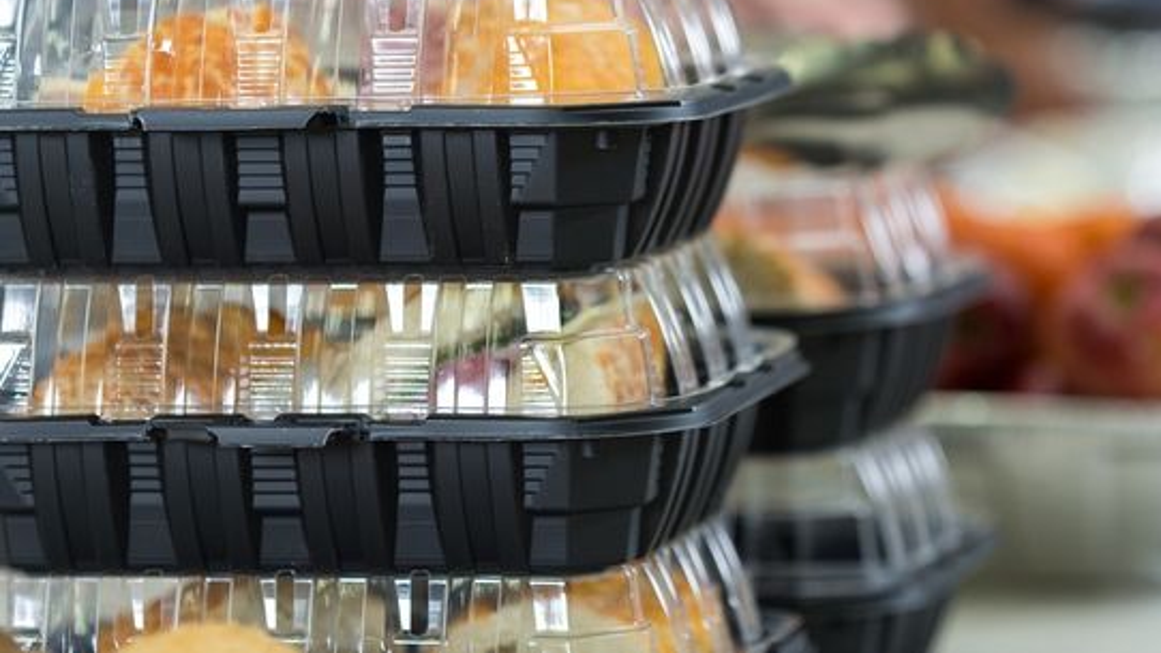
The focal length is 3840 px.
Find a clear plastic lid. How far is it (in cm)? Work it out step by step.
Pixel: (834, 236)
Opposite edges: (716, 230), (950, 243)
Size in pixels = sqrt((950 - 716)**2 + (243 - 230)**2) = 234 px
True size ~ 7.4 cm
Distance from the camera = focal length * true size / size in pixels = 3840 * 7.4 / 234 = 121.4 cm
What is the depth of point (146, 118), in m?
1.011
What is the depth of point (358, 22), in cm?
101.9
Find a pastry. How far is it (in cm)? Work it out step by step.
Pixel: (181, 362)
Opposite edges: (35, 386), (341, 352)
Size in pixels = sqrt((341 - 35)**2 + (386 - 352)**2) = 308 px
True size ~ 8.3 cm
Distance from the camera = focal length * true size / size in pixels = 3840 * 8.3 / 308 = 103.5 cm
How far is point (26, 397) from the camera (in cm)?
103.7
